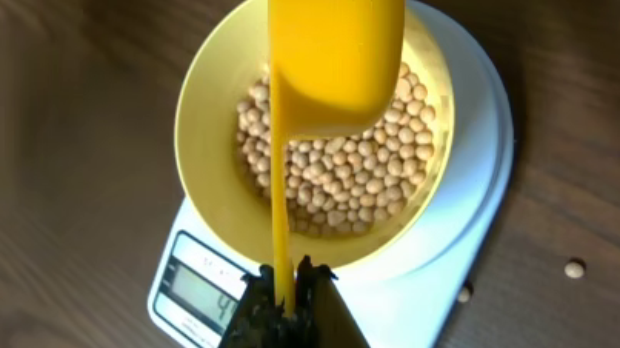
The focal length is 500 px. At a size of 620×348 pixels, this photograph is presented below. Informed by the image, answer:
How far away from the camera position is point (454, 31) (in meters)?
0.23

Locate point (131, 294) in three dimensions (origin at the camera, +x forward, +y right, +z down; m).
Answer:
(0.323, -0.117, 0.078)

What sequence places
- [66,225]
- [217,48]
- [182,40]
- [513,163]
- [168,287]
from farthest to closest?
[66,225] > [182,40] > [168,287] > [513,163] > [217,48]

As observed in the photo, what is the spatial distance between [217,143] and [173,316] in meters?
0.12

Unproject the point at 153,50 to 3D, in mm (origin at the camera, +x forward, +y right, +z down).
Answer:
(334, -109, -86)

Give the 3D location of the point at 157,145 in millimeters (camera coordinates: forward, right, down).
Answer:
(325, -102, -19)

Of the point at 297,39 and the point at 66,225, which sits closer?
the point at 297,39

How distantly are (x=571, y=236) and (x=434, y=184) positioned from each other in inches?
3.85

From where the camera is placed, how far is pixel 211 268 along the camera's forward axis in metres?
0.28

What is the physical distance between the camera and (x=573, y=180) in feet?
0.77

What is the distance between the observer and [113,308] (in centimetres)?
32.9

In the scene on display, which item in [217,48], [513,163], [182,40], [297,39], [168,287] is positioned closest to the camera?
[297,39]

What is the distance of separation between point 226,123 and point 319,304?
168mm

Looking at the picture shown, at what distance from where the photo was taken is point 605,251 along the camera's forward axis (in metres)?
0.23

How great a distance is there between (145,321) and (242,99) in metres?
0.17

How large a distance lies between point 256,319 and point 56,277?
0.33 meters

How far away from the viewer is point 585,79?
236 mm

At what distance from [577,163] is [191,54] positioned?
22.9 centimetres

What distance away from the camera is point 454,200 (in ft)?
0.72

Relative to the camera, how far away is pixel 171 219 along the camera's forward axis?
0.32 metres

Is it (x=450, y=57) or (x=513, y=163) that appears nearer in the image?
(x=450, y=57)

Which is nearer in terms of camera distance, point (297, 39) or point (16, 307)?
point (297, 39)

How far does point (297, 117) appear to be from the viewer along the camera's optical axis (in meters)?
0.10
